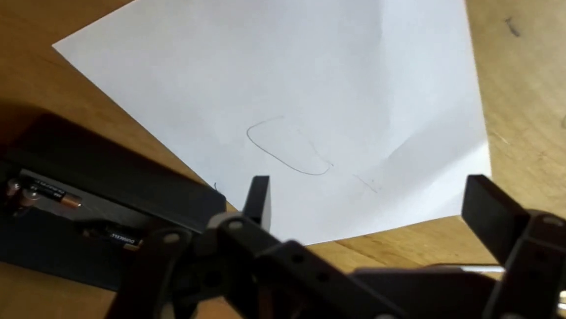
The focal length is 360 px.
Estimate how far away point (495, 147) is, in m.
0.261
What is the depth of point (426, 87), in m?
0.222
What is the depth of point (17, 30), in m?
0.202
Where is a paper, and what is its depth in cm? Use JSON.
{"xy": [309, 61], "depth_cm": 21.1}
